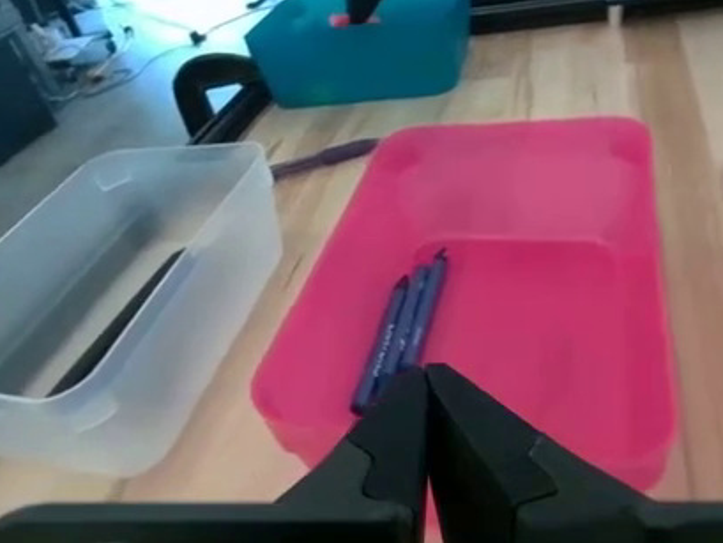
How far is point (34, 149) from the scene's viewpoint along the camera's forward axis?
3.02 metres

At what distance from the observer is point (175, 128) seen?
9.236 feet

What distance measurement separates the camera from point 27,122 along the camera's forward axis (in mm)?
3065

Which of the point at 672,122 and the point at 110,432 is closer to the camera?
the point at 110,432

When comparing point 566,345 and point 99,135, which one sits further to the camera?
point 99,135

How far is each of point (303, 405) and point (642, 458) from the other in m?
0.12

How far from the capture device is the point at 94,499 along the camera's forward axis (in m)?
0.25

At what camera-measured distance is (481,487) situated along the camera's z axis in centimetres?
6.9

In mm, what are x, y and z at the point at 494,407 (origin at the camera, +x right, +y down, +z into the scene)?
(20, 20, 83)

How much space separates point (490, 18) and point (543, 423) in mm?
462

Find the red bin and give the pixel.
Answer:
(575, 197)

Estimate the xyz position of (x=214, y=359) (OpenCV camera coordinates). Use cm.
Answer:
(-7.4, 4.5, 28.8)

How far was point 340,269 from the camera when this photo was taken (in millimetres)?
244

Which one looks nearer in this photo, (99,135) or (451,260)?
(451,260)

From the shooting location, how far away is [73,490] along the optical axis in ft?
0.83

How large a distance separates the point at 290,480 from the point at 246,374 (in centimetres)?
6.9

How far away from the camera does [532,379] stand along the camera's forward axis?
0.807ft

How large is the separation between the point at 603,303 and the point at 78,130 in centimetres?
333.5
